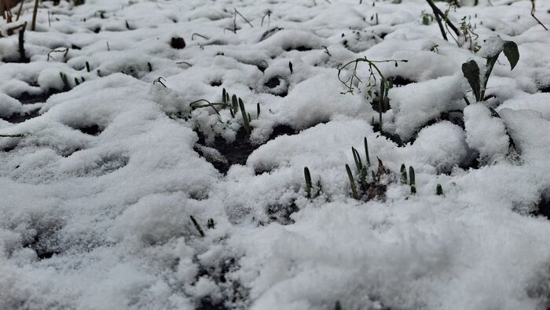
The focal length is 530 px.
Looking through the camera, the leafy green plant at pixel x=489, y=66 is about 30 inches away.
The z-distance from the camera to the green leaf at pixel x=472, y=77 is 30 inches.
